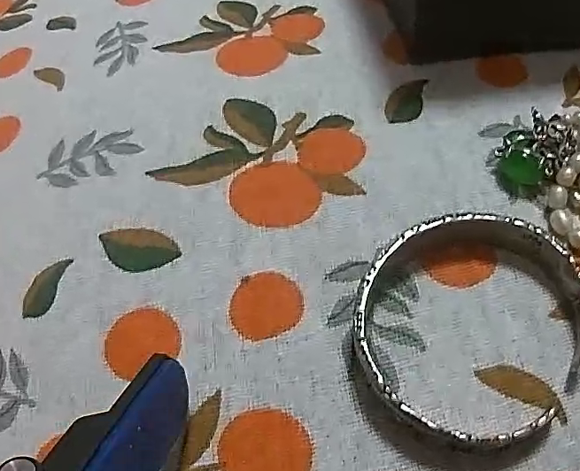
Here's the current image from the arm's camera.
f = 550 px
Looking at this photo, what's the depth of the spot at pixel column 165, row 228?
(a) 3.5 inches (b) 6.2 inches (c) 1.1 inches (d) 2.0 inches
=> (b)
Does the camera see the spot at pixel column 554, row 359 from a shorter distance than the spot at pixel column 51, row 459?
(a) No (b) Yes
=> (a)
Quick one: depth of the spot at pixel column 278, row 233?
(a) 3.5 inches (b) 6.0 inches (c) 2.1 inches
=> (b)
